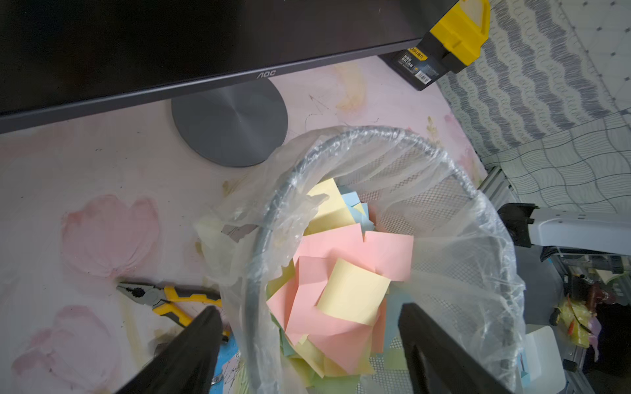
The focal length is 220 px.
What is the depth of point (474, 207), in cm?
20.4
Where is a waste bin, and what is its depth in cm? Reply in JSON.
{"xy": [424, 200], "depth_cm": 23.7}
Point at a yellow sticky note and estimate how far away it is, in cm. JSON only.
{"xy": [353, 293], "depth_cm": 22.6}
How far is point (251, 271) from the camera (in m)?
0.118
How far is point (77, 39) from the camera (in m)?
0.127
